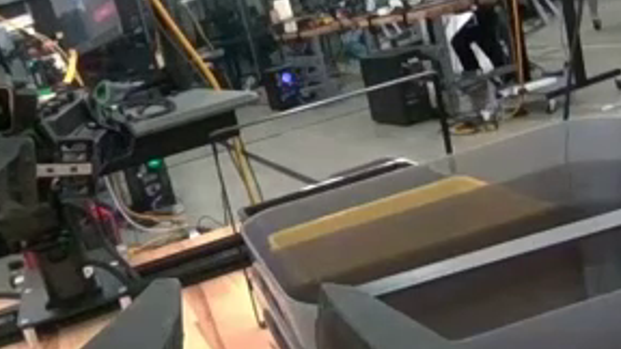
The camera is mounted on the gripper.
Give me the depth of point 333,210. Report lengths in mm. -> 371 mm
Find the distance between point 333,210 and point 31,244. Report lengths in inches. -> 18.3 in
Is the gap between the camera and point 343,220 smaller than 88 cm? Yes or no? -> Yes
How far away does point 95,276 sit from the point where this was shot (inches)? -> 29.2 in
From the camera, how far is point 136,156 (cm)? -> 107.7 cm
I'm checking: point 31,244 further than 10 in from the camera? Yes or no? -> Yes
